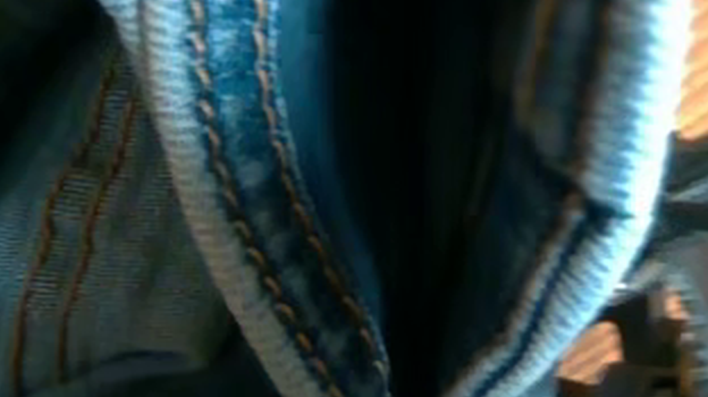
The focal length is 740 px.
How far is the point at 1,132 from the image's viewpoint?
20.8 cm

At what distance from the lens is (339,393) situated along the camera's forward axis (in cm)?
7.1

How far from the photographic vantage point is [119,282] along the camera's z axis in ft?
0.669

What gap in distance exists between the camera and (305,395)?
7.0 centimetres

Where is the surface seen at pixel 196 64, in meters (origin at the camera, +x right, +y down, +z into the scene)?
(-0.013, -0.011, 0.061)

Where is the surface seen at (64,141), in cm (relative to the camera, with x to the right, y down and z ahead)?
(-7.8, -1.6, 20.2)

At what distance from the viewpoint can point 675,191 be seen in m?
0.182

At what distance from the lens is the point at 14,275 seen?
20.8 cm

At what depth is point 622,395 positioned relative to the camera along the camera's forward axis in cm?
18.8

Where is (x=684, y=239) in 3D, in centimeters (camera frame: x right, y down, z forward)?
(7.7, 0.9, 16.9)

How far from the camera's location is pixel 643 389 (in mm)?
187

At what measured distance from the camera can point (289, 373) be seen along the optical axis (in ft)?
0.228
